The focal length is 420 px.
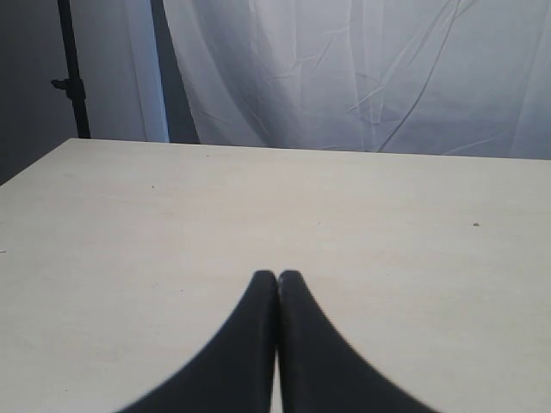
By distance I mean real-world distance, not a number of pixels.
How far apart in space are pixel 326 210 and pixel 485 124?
1.407ft

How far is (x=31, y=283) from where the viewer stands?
16.11 inches

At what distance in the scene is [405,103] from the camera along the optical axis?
784 millimetres

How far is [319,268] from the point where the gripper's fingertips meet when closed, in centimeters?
31.4

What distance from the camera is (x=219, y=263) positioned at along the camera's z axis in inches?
17.05

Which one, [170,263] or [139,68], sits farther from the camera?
[139,68]

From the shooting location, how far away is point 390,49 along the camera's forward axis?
2.433ft

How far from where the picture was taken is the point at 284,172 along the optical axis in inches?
24.35

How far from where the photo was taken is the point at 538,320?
0.36 m

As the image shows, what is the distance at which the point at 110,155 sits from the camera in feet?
2.21

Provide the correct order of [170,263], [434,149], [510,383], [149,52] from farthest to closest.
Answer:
[149,52]
[434,149]
[170,263]
[510,383]

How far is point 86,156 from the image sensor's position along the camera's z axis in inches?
26.44

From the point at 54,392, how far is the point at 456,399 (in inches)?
11.22

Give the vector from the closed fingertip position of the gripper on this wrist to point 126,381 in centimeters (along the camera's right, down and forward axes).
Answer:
(-10.9, 11.1, 19.4)

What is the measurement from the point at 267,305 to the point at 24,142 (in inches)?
45.38

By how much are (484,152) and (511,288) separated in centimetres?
46.3

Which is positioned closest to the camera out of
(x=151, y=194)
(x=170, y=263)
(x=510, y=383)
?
(x=510, y=383)

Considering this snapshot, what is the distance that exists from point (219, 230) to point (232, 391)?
1.403 ft

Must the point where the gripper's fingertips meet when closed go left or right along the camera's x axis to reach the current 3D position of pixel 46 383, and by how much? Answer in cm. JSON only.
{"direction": "left", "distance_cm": 16.8}

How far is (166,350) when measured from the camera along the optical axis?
33.8 centimetres

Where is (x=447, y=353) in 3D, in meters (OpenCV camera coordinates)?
(0.136, 0.130, 0.335)

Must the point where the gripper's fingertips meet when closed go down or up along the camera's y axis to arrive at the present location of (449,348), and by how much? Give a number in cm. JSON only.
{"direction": "down", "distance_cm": 9.6}

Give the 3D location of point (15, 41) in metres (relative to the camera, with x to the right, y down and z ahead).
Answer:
(-0.560, -0.316, 0.929)

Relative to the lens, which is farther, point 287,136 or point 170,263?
point 287,136

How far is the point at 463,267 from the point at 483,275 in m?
0.02

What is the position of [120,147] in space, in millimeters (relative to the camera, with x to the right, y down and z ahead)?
(-254, -65, 703)

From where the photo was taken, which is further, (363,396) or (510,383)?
(510,383)
